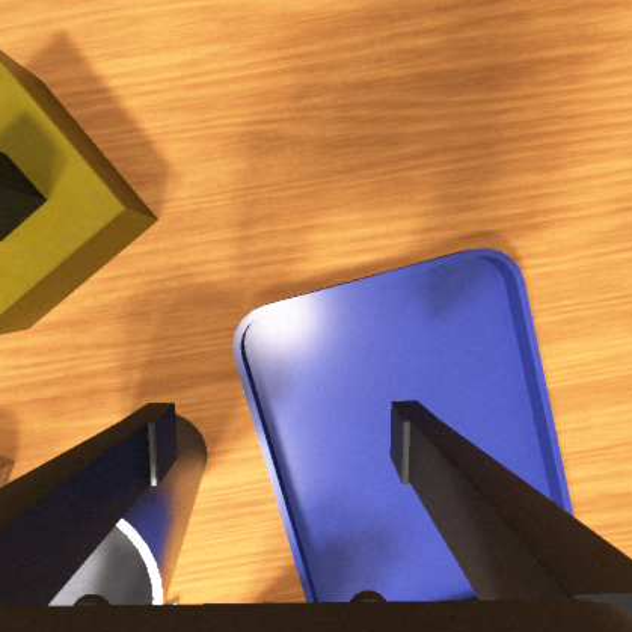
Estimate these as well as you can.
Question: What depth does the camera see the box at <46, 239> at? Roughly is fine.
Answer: 7 in

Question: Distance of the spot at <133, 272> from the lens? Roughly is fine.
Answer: 8 in

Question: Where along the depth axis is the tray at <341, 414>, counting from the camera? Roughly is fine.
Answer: 9 in

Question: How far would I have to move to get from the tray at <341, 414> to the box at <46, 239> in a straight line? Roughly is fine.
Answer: 7 in

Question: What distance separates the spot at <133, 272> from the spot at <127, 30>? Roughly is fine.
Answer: 5 in

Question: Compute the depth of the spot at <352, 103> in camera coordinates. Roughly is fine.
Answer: 8 in

